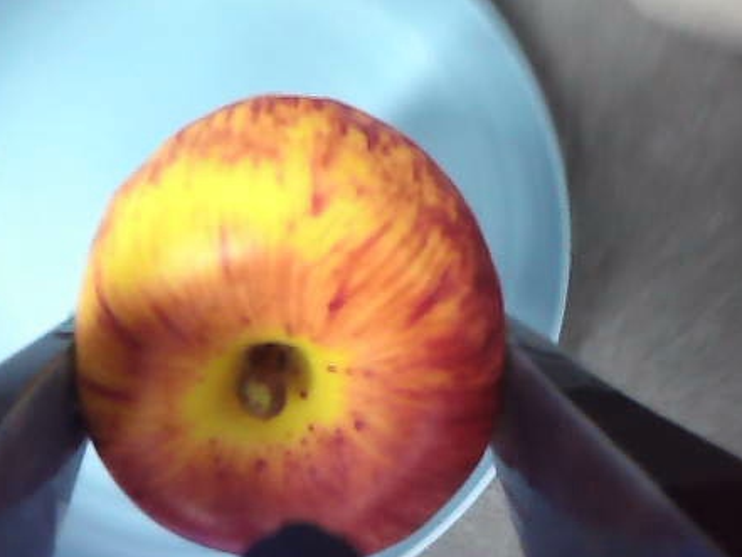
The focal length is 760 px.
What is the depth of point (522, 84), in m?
0.198
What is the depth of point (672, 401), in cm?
20.2
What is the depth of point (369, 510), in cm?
10.2
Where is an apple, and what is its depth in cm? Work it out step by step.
Pixel: (288, 349)
Endpoints: (78, 324), (503, 324)
Apparent span = 503 - 78 = 425 px
Real span ≈ 5.9 cm
Depth = focal length × real span / apparent span = 760 × 5.9 / 425 = 10.6 cm
